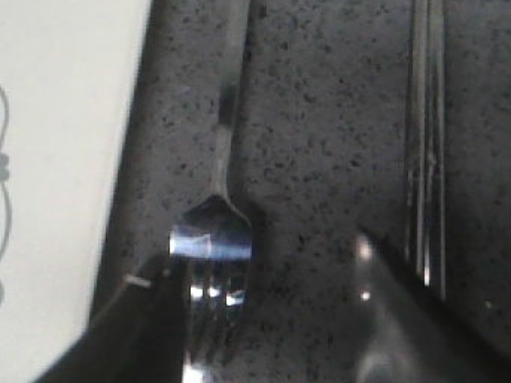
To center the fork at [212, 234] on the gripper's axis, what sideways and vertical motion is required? To center the fork at [212, 234] on the tool axis, the gripper moves 18 millimetres left and 42 millimetres down.
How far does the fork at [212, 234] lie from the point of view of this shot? The depth of the fork at [212, 234] is 219 millimetres.
